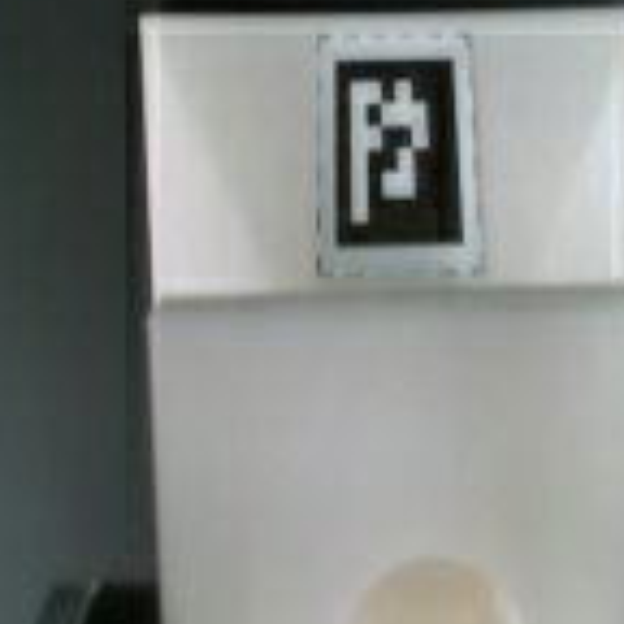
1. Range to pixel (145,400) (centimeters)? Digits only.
13.8
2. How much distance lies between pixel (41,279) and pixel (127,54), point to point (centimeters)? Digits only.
3.0
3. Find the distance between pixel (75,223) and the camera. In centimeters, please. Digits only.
13.3
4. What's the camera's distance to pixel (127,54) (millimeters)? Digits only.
128
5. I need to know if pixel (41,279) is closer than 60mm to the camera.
No.
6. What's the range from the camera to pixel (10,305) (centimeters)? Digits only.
13.6
